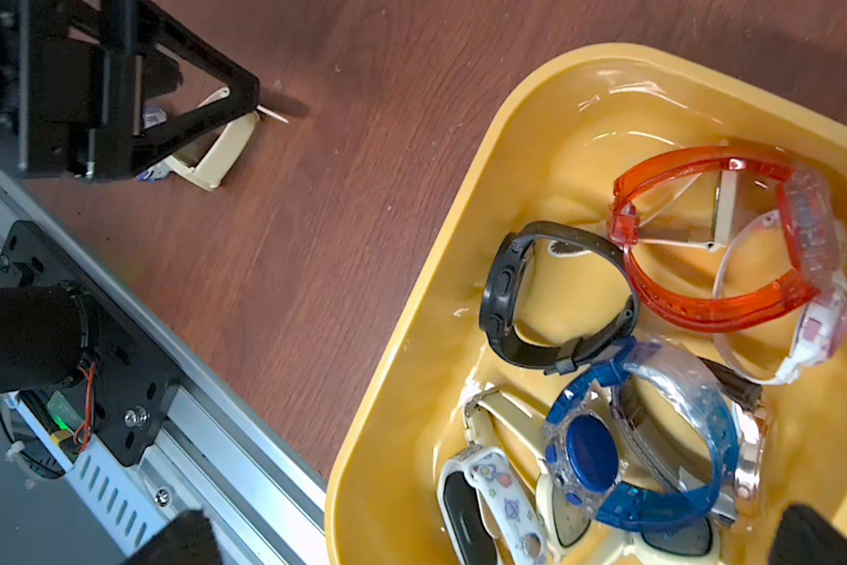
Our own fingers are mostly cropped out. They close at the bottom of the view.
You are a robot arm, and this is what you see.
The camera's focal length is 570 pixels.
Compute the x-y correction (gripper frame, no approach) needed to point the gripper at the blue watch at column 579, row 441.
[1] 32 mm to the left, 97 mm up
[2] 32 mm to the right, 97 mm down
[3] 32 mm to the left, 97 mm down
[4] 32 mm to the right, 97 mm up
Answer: [2] 32 mm to the right, 97 mm down
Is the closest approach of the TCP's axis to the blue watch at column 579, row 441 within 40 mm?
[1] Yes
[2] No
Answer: [2] No
